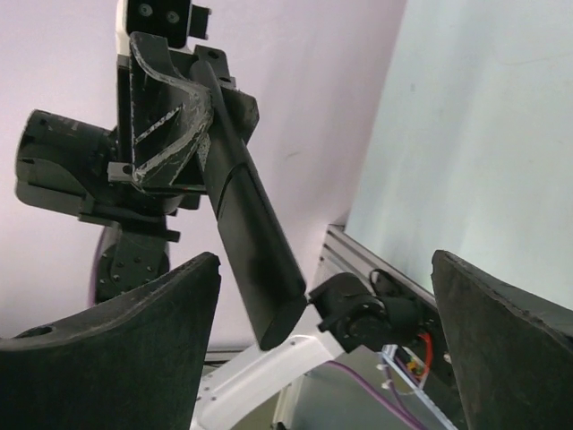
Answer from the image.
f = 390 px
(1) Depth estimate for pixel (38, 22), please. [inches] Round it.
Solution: Roughly 22 inches
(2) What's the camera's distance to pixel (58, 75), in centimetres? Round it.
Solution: Roughly 59 centimetres
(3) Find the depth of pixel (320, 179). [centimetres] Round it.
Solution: Roughly 76 centimetres
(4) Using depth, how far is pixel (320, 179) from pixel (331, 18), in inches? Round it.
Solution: Roughly 11 inches
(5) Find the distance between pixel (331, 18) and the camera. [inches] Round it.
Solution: Roughly 27 inches
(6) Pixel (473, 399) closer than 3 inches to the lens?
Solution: No
